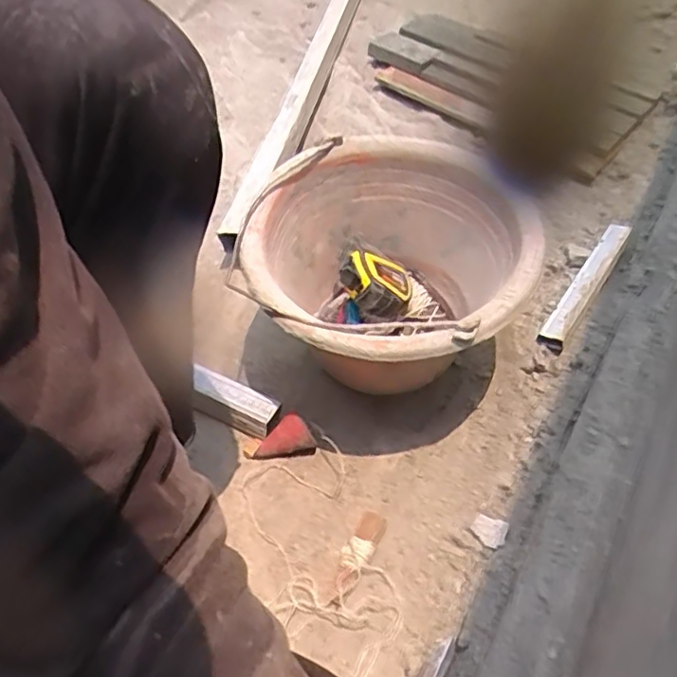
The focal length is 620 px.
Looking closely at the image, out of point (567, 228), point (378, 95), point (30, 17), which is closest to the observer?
point (30, 17)

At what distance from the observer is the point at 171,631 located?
0.224 meters

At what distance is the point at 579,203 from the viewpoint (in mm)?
803

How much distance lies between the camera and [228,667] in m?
0.219

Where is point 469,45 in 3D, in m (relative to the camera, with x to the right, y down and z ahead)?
(0.216, -0.482, 1.018)

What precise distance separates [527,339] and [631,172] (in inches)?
15.54

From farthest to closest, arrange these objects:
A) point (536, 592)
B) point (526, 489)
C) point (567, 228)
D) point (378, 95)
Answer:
1. point (378, 95)
2. point (567, 228)
3. point (526, 489)
4. point (536, 592)

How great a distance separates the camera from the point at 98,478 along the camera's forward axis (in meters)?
0.221

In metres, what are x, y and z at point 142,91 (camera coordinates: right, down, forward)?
(-0.081, -0.102, 0.256)

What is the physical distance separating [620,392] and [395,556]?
0.243 meters

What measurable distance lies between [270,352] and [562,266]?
35.4cm

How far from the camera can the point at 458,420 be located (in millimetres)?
595

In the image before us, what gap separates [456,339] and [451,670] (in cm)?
23.7

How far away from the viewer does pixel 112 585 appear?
0.229m

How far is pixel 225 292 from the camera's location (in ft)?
2.210

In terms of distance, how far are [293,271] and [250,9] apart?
697mm

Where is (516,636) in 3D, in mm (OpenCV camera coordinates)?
(123, 206, 428)

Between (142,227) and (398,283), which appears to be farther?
(398,283)

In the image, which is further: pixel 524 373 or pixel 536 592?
pixel 524 373

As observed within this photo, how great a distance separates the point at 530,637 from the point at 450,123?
0.685m

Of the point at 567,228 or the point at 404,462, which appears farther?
the point at 567,228

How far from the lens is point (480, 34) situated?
1064 millimetres

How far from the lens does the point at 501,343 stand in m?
0.628
